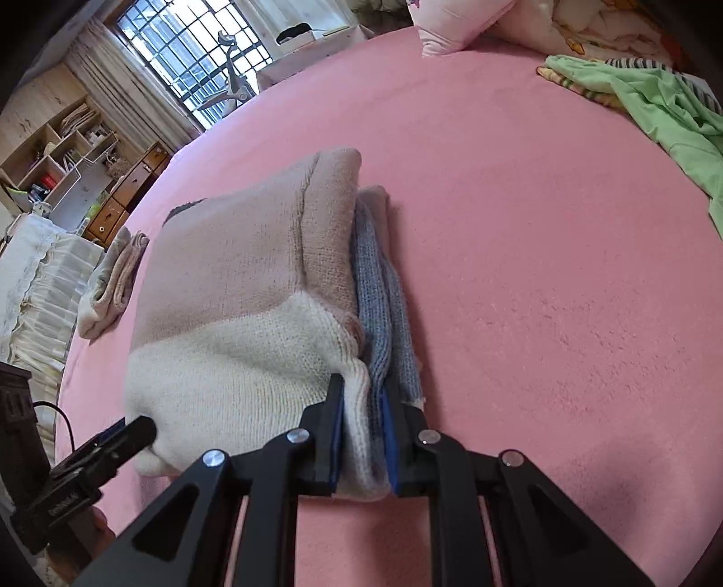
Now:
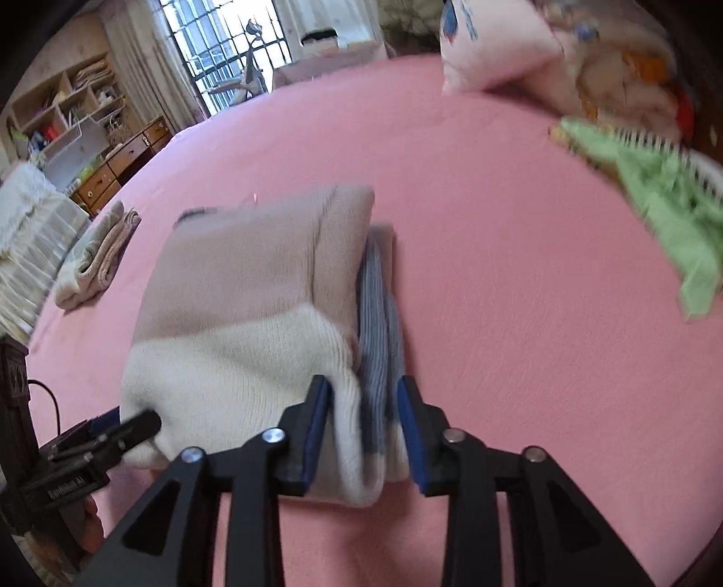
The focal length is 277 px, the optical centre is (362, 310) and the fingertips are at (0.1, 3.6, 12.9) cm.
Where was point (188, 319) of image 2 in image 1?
[179, 318]
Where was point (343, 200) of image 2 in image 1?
[326, 165]
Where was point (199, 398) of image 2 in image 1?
[199, 399]
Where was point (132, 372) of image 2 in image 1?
[130, 380]
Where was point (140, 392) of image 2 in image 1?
[138, 399]
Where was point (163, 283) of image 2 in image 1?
[154, 284]
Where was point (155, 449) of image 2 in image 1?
[156, 455]
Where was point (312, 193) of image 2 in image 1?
[294, 166]
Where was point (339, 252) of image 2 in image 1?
[327, 222]
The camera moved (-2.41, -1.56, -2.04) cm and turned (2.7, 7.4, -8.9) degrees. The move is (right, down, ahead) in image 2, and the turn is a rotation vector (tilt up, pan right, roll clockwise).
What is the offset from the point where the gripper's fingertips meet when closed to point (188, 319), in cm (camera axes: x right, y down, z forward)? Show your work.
In image 1: (179, 318)
Lens distortion: too large to triangulate
Depth ≈ 16.2 cm
Right of the camera ≈ -11.9 cm
Down from the camera ≈ 0.6 cm
From the fingertips = (right, down, depth) - fingertips = (-11.9, 0.6, 16.2) - (0.1, 3.6, 12.9) = (-12.0, -3.0, 3.3) cm
Between the fingers? no
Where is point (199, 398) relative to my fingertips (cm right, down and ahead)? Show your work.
In image 1: (199, 399)
Lens distortion: too large to triangulate
Depth ≈ 13.2 cm
Right of the camera ≈ -9.3 cm
Down from the camera ≈ 5.0 cm
From the fingertips = (right, down, depth) - fingertips = (-9.3, 5.0, 13.2) - (0.1, 3.6, 12.9) = (-9.4, 1.4, 0.3) cm
Between the fingers? no
